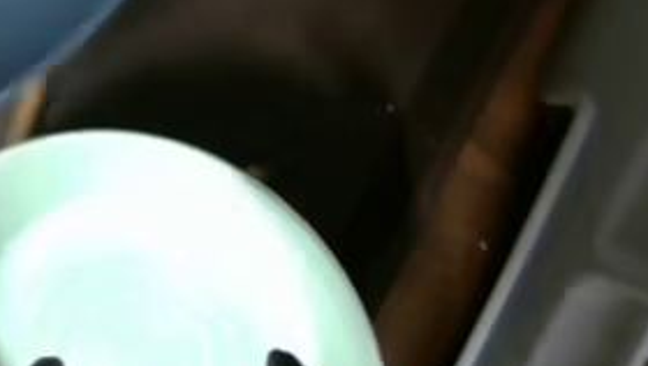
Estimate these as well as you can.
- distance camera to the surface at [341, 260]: 21.5 cm
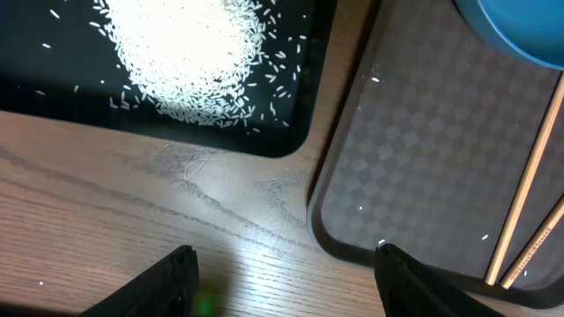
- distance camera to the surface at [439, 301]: 6.0 cm
